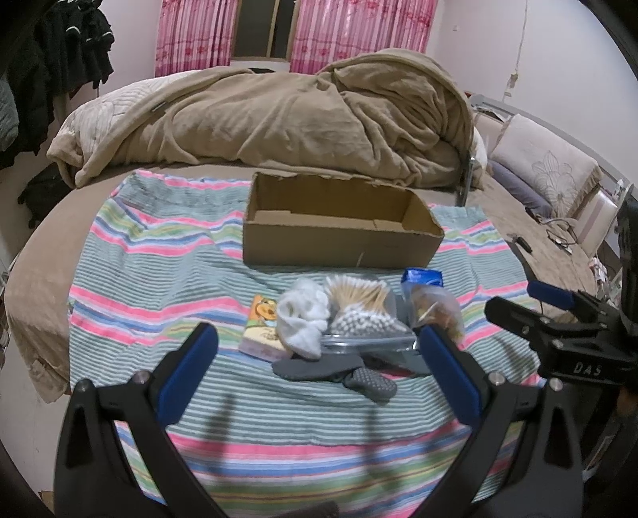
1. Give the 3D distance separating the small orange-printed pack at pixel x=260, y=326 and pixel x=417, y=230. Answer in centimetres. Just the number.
27.7
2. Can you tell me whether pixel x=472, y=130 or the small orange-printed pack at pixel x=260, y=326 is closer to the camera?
small orange-printed pack at pixel x=260, y=326
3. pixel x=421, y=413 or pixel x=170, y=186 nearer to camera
pixel x=421, y=413
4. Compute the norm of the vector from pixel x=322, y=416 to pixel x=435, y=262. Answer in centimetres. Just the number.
28.9
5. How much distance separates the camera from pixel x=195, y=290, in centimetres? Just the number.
24.2
